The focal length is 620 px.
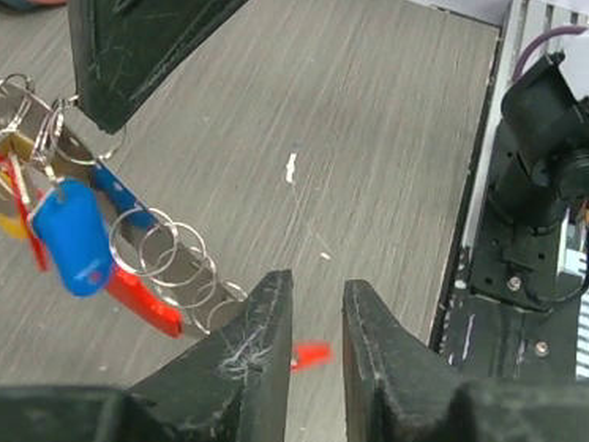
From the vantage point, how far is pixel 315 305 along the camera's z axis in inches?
18.56

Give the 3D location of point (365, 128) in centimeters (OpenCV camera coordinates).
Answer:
(6.7, -8.6, 57.4)

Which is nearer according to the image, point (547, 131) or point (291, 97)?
point (547, 131)

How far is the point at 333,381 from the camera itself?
440 mm

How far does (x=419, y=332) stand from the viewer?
1.533 ft

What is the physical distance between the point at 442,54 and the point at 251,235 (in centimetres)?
30.5

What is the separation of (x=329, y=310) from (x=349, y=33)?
0.320 m

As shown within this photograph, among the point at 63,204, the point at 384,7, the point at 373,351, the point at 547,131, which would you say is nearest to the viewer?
the point at 373,351

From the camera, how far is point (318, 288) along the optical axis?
1.572 ft

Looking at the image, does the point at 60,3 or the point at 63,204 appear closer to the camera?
the point at 63,204

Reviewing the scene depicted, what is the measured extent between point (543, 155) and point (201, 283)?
299 millimetres

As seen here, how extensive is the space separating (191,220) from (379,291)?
0.526ft

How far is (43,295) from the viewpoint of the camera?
0.455 m

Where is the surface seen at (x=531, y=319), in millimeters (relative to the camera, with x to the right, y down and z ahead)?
(187, 78, 479)

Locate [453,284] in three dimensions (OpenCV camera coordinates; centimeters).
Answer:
(12.9, 5.1, 49.3)

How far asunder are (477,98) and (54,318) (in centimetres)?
43.7

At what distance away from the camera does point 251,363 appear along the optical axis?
0.296ft

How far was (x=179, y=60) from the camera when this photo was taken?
0.193 meters

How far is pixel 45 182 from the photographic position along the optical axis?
198 millimetres

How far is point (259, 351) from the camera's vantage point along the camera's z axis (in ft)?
0.313

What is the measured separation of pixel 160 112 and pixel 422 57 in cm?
27.6

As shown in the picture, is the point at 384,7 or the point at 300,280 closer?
the point at 300,280

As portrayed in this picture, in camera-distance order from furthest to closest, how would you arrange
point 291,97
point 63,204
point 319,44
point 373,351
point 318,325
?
point 319,44 > point 291,97 > point 318,325 > point 63,204 > point 373,351
